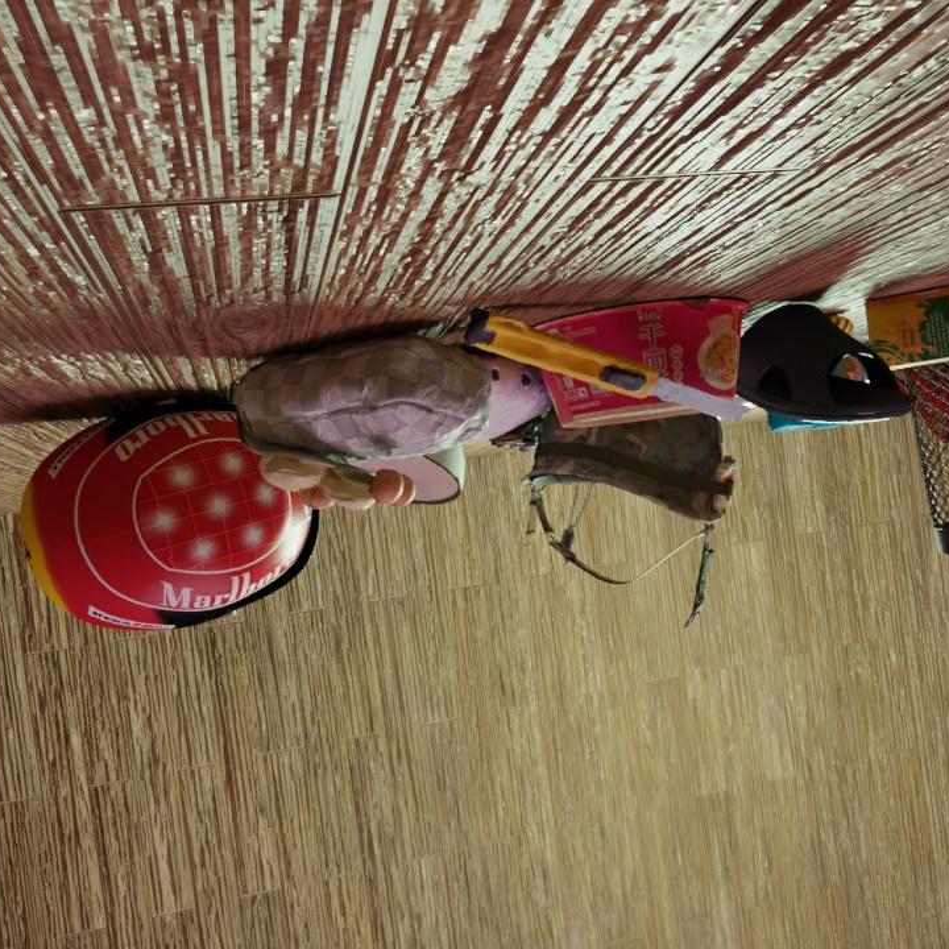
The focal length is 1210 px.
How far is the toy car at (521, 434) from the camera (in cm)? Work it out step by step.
Edge pixels: (490, 443), (546, 417)
True span ≈ 6.3 cm
Span in pixels = √((546 - 490)² + (443 - 417)²) = 62 px
Depth = focal length × true span / span in pixels = 1210 × 6.3 / 62 = 123.0 cm
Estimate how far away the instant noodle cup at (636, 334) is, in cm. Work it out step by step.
Edge pixels: (543, 375), (740, 348)
True span ≈ 15.4 cm
Span in pixels = √((740 - 543)² + (375 - 348)²) = 199 px
Depth = focal length × true span / span in pixels = 1210 × 15.4 / 199 = 93.6 cm
